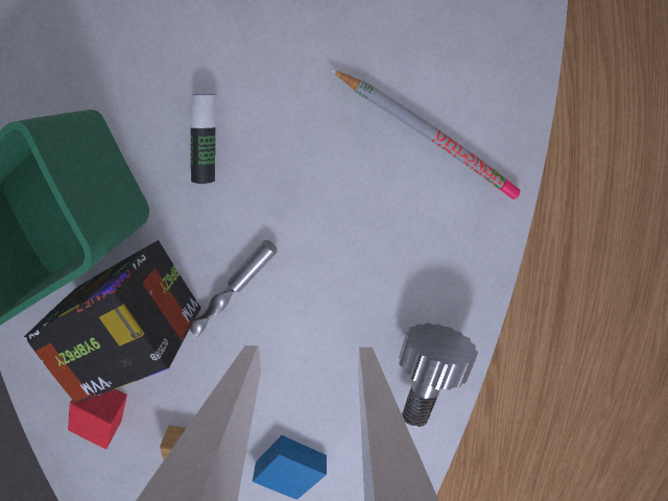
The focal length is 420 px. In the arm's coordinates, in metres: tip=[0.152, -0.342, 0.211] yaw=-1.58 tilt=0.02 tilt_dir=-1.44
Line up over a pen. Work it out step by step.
Pen: at (429, 133)
Going straight down, the gripper lands at: (317, 242)
Offset right in the picture ≈ 0.063 m
Offset up in the picture ≈ 0.068 m
Picture right, in the arm's axes = (cos(yaw), sin(yaw)) = (cos(-1.58), sin(-1.58)) = (-0.009, -1.000)
Picture up, in the arm's axes = (-sin(yaw), cos(yaw)) = (1.000, -0.009)
Move = offset right * picture right + offset up * picture up = 0.063 * (-0.009, -1.000) + 0.068 * (1.000, -0.009) = (0.067, -0.064) m
New position = tip + move = (0.152, -0.342) + (0.067, -0.064) = (0.219, -0.406) m
Length of the move = sqrt(0.067^2 + (-0.064)^2) = 0.093 m
Already lined up (within 0.02 m)? 0.093 >= 0.02, so no
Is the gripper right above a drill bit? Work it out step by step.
Drill bit: at (236, 284)
Going straight down, the gripper lands at: (317, 242)
Offset right in the picture ≈ -0.050 m
Offset up in the picture ≈ -0.023 m
Picture right, in the arm's axes = (cos(yaw), sin(yaw)) = (cos(-1.58), sin(-1.58)) = (-0.009, -1.000)
Picture up, in the arm's axes = (-sin(yaw), cos(yaw)) = (1.000, -0.009)
Move = offset right * picture right + offset up * picture up = -0.050 * (-0.009, -1.000) + (-0.023) * (1.000, -0.009) = (-0.023, 0.050) m
New position = tip + move = (0.152, -0.342) + (-0.023, 0.050) = (0.129, -0.292) m
Length of the move = sqrt((-0.023)^2 + 0.050^2) = 0.055 m
Lined up (within 0.02 m)? 0.055 >= 0.02, so no
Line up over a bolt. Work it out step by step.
Bolt: at (433, 366)
Going straight down, the gripper lands at: (317, 242)
Offset right in the picture ≈ 0.068 m
Offset up in the picture ≈ -0.061 m
Picture right, in the arm's axes = (cos(yaw), sin(yaw)) = (cos(-1.58), sin(-1.58)) = (-0.009, -1.000)
Picture up, in the arm's axes = (-sin(yaw), cos(yaw)) = (1.000, -0.009)
Move = offset right * picture right + offset up * picture up = 0.068 * (-0.009, -1.000) + (-0.061) * (1.000, -0.009) = (-0.062, -0.067) m
New position = tip + move = (0.152, -0.342) + (-0.062, -0.067) = (0.090, -0.409) m
Length of the move = sqrt((-0.062)^2 + (-0.067)^2) = 0.091 m
Already lined up (within 0.02 m)? 0.091 >= 0.02, so no
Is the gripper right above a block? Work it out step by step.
Block: at (289, 468)
Going straight down, the gripper lands at: (317, 242)
Offset right in the picture ≈ -0.026 m
Offset up in the picture ≈ -0.180 m
Picture right, in the arm's axes = (cos(yaw), sin(yaw)) = (cos(-1.58), sin(-1.58)) = (-0.009, -1.000)
Picture up, in the arm's axes = (-sin(yaw), cos(yaw)) = (1.000, -0.009)
Move = offset right * picture right + offset up * picture up = -0.026 * (-0.009, -1.000) + (-0.180) * (1.000, -0.009) = (-0.180, 0.028) m
New position = tip + move = (0.152, -0.342) + (-0.180, 0.028) = (-0.028, -0.314) m
Length of the move = sqrt((-0.180)^2 + 0.028^2) = 0.182 m
Lined up (within 0.02 m)? 0.182 >= 0.02, so no
